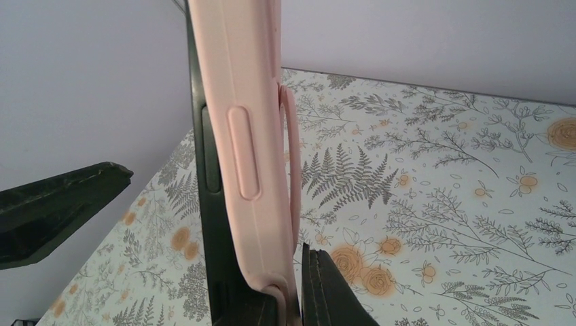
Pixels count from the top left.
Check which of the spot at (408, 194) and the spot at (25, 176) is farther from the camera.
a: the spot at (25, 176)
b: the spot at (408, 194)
a: the spot at (25, 176)

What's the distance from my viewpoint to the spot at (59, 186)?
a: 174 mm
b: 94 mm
b: 94 mm

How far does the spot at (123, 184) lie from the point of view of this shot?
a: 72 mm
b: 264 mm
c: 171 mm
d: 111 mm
d: 111 mm

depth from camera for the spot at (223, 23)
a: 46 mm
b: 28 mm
a: 46 mm

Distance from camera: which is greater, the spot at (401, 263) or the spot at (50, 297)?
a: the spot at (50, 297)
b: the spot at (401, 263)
a: the spot at (50, 297)

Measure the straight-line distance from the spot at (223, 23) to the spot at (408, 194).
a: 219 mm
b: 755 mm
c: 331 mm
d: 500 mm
c: 331 mm

